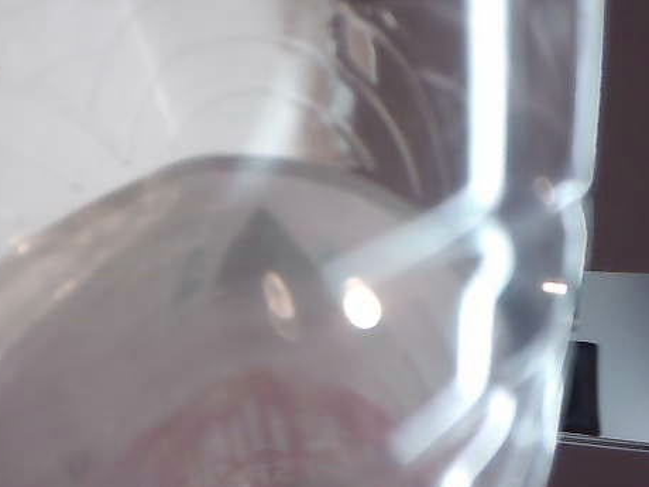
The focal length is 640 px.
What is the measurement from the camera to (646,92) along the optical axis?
0.495 m

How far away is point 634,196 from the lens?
1.743ft

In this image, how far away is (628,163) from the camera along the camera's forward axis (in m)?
0.521

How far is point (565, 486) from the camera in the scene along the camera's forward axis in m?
0.678

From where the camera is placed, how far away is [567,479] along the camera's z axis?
2.209 feet
